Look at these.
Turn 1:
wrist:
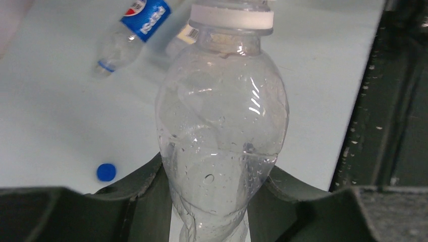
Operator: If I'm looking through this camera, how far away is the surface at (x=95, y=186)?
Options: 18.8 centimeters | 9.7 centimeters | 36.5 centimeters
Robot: 36.5 centimeters
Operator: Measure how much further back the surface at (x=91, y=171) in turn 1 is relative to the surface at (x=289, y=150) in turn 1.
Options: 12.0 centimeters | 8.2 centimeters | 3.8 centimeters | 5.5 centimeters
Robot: 5.5 centimeters
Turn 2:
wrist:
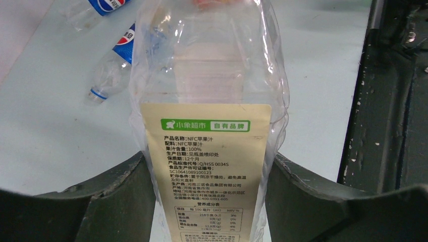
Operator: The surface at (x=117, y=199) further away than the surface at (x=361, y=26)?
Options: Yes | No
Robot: No
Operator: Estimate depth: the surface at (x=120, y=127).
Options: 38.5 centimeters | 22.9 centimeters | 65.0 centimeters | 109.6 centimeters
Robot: 38.5 centimeters
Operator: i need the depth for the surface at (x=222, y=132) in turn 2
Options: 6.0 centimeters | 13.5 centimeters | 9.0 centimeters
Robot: 9.0 centimeters
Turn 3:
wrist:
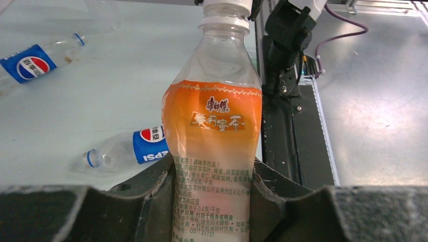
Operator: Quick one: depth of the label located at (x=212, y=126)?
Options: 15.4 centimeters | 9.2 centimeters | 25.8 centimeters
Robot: 9.2 centimeters
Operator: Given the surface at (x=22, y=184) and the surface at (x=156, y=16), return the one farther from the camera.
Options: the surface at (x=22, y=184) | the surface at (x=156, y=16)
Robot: the surface at (x=156, y=16)
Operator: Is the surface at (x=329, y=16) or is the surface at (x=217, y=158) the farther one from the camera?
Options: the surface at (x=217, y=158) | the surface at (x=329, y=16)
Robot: the surface at (x=329, y=16)
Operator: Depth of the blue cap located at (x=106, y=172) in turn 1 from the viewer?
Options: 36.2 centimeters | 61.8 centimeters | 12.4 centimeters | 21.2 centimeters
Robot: 36.2 centimeters
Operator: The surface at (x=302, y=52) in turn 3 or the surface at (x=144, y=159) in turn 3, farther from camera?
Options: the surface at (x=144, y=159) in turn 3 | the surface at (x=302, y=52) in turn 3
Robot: the surface at (x=302, y=52) in turn 3
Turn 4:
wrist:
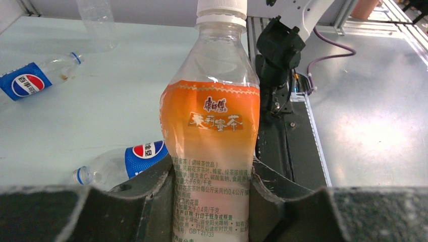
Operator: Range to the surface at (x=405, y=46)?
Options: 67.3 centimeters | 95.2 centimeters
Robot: 67.3 centimeters
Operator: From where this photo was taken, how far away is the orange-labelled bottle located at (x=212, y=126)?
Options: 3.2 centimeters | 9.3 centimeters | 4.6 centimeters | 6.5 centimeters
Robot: 9.3 centimeters
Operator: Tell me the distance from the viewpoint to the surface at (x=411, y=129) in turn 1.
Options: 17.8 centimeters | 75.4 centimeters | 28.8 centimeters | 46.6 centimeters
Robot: 28.8 centimeters
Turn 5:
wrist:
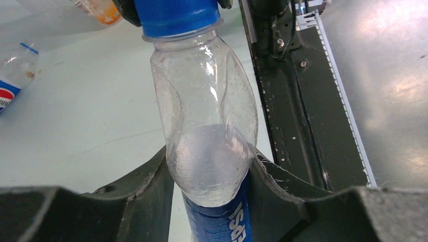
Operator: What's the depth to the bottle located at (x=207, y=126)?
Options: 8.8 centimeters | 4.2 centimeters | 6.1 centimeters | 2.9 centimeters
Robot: 8.8 centimeters
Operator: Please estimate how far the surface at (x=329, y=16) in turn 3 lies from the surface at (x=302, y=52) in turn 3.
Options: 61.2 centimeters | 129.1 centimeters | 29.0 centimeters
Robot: 29.0 centimeters
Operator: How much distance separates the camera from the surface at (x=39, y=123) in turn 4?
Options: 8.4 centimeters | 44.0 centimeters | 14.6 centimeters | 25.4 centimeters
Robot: 44.0 centimeters
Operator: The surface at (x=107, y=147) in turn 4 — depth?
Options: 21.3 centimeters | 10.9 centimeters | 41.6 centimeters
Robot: 41.6 centimeters
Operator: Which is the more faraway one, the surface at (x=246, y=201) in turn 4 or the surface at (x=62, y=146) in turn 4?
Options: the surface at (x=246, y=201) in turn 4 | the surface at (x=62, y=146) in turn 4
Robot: the surface at (x=62, y=146) in turn 4
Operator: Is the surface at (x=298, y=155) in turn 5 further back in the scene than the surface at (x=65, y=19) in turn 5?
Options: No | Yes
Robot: No
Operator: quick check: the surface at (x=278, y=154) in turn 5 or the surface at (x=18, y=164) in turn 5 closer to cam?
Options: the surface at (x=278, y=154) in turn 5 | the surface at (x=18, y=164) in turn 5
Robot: the surface at (x=278, y=154) in turn 5
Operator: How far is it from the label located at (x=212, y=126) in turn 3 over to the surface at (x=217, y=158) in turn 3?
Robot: 1.3 centimeters
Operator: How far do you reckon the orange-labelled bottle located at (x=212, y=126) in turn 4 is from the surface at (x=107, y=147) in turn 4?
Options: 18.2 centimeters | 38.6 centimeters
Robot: 38.6 centimeters
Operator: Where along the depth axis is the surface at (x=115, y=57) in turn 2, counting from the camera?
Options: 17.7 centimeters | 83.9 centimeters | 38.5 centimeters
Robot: 38.5 centimeters
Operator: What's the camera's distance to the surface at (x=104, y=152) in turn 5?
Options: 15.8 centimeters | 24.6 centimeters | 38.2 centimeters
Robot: 38.2 centimeters
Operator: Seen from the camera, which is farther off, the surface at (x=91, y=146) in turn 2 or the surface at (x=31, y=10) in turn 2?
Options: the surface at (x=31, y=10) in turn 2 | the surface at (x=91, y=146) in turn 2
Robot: the surface at (x=31, y=10) in turn 2
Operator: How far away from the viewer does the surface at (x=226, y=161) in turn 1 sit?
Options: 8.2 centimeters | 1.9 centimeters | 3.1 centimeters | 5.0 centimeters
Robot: 8.2 centimeters
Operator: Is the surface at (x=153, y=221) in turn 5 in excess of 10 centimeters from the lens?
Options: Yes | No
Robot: No
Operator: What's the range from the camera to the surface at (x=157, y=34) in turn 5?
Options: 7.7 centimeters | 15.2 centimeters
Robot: 7.7 centimeters
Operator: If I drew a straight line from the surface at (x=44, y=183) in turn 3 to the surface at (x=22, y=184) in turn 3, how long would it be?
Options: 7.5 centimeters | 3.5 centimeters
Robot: 3.5 centimeters
